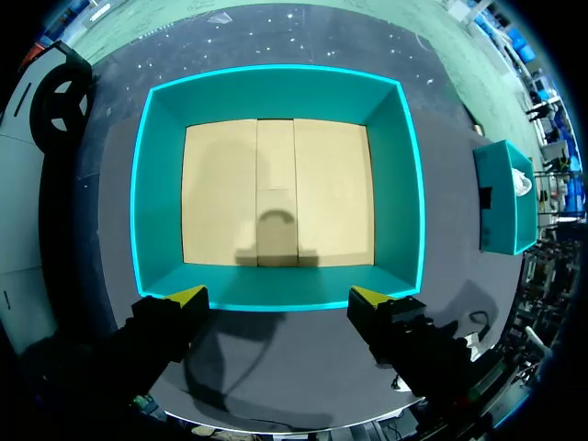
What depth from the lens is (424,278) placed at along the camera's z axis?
0.34 m

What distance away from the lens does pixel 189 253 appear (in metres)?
0.32

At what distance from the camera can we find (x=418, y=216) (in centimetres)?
20.5

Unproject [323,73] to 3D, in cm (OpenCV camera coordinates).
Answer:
(4.8, -19.5, 20.1)

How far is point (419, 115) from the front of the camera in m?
0.34

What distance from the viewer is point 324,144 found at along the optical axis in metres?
0.33

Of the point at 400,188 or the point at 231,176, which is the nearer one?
the point at 400,188

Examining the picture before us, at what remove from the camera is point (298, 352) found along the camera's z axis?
0.34 metres

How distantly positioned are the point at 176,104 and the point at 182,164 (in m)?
0.12

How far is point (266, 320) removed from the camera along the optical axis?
334 mm

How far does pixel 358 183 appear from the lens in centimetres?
33.3

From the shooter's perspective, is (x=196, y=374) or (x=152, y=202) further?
(x=196, y=374)

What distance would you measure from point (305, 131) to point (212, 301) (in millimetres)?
307

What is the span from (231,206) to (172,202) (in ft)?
0.35

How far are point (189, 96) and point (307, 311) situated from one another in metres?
0.42

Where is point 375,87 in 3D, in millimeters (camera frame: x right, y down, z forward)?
(129, -195, 216)

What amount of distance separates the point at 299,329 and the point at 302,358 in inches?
3.29

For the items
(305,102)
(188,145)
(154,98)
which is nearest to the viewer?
(154,98)

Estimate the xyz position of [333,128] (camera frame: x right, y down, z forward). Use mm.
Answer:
(87, -171, 328)

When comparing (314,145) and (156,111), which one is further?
(314,145)

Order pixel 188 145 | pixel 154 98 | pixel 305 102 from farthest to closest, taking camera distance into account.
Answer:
pixel 188 145, pixel 305 102, pixel 154 98

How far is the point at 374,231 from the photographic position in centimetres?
33.6

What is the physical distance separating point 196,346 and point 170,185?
344mm
